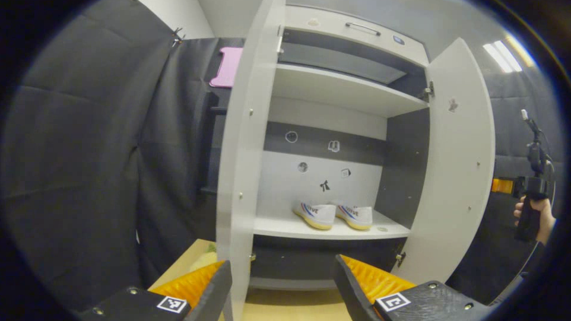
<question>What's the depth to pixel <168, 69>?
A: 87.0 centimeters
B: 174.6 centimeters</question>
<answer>A</answer>
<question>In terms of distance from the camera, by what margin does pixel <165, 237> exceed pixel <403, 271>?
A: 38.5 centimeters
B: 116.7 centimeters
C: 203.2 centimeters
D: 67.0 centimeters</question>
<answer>A</answer>
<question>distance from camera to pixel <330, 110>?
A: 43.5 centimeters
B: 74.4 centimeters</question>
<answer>B</answer>
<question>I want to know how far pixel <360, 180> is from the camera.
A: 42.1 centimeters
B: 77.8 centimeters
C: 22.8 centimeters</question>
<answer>B</answer>
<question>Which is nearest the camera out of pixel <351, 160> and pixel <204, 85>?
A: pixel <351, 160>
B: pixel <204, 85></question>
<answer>A</answer>
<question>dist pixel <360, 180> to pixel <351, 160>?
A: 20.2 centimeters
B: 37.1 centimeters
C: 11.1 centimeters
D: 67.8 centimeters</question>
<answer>C</answer>
